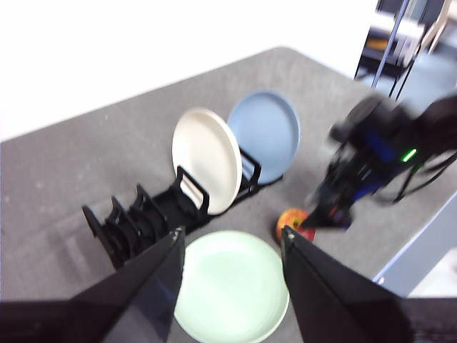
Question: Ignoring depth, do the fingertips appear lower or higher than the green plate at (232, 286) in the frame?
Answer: higher

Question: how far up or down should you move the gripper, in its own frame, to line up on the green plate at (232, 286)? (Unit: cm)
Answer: 30.1 cm down

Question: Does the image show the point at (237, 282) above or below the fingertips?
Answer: below

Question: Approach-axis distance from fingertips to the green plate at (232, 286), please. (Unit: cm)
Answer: approximately 33.1 cm

